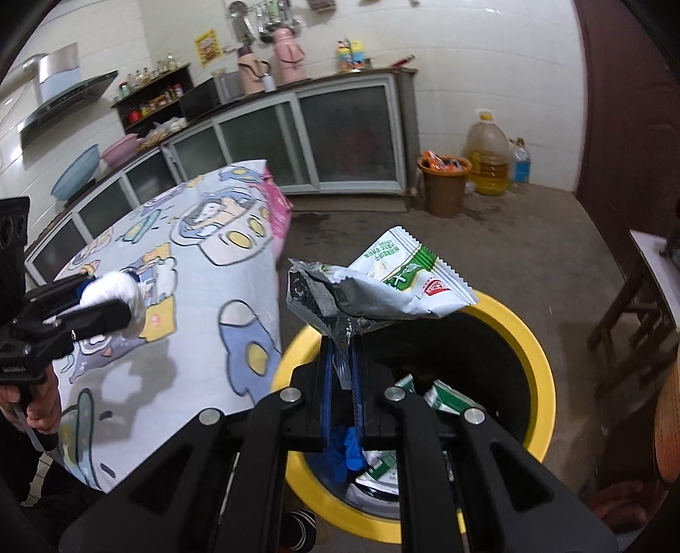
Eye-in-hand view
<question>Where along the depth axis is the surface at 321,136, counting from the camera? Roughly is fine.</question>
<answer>About 117 cm from the camera.</answer>
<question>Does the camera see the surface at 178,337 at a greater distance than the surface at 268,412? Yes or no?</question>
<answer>Yes.</answer>
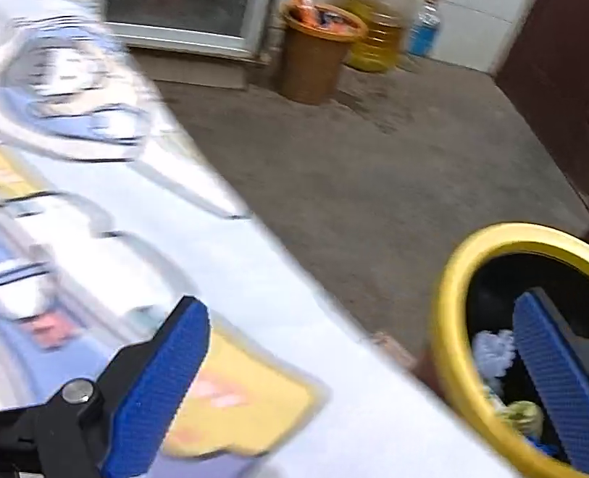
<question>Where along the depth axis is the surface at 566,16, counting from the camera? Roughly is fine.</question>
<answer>About 140 cm from the camera.</answer>
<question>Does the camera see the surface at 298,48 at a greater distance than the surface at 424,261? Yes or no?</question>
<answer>Yes.</answer>
